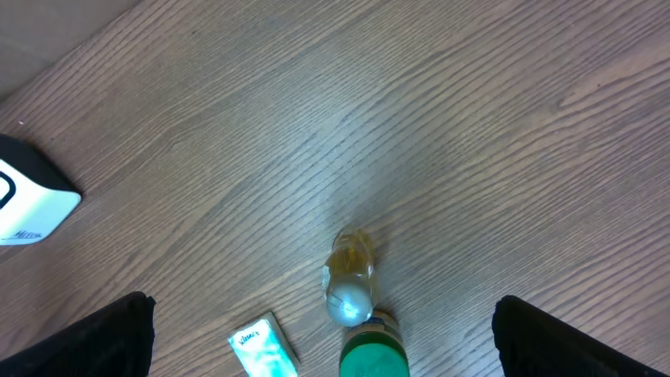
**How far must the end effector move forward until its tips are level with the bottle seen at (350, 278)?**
115 millimetres

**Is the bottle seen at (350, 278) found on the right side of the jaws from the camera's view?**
yep

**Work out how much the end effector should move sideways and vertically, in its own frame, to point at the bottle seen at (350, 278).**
right by 12 millimetres, down by 83 millimetres

